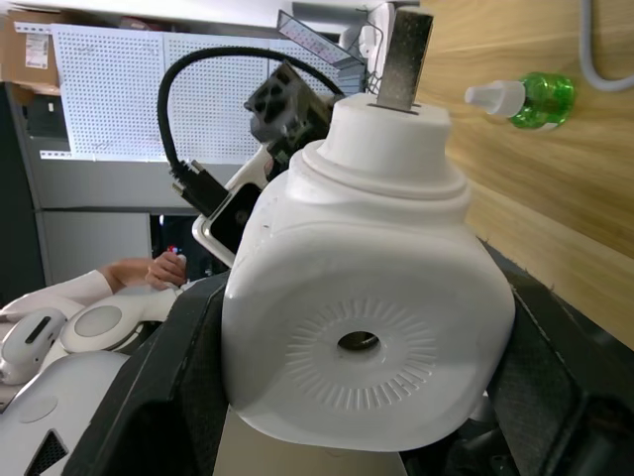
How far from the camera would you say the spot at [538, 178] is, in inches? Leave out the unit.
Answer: 13.7
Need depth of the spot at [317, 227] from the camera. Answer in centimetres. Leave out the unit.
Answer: 6.5
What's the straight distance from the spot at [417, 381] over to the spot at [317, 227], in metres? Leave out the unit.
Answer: 0.041
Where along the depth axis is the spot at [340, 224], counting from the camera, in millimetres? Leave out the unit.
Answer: 65
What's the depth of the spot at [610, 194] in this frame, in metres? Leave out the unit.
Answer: 0.278
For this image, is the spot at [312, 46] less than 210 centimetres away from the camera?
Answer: Yep
